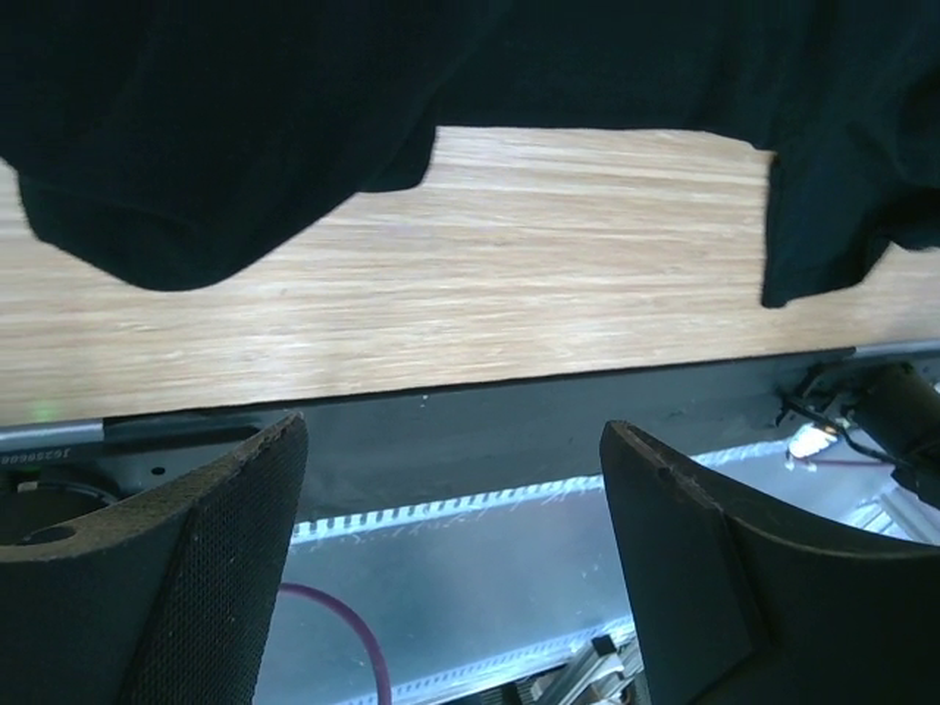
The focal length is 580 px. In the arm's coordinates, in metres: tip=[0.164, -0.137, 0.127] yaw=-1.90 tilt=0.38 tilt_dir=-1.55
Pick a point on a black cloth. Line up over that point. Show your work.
Black cloth: at (178, 132)
Where the gripper would land: (357, 211)
Gap right in the picture ≈ -0.045 m
Gap up in the picture ≈ 0.070 m
Picture right, in the arm's axes = (cos(yaw), sin(yaw)) = (cos(-1.90), sin(-1.90)) = (-0.323, -0.946)
Picture up, in the arm's axes = (-sin(yaw), cos(yaw)) = (0.946, -0.323)
Move = gap right × picture right + gap up × picture up = -0.045 × (-0.323, -0.946) + 0.070 × (0.946, -0.323) = (0.081, 0.020) m
Target = tip + move = (0.164, -0.137) + (0.081, 0.020) = (0.245, -0.117) m
Length of the move = √(0.081² + 0.020²) = 0.083 m
Lined up before the move (within 0.02 m)? 0.083 ≥ 0.02, so no
